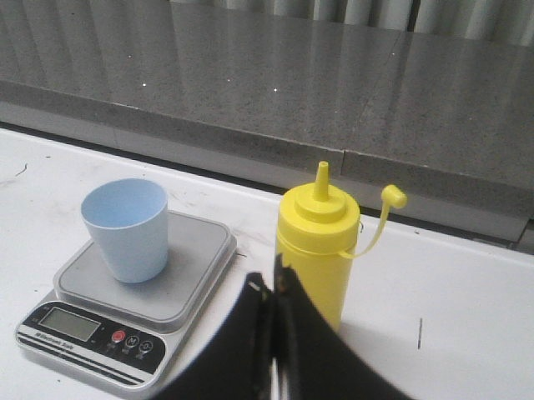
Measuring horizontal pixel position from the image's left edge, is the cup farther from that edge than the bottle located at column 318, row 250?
No.

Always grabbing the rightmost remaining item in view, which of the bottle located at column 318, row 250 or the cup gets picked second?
The cup.

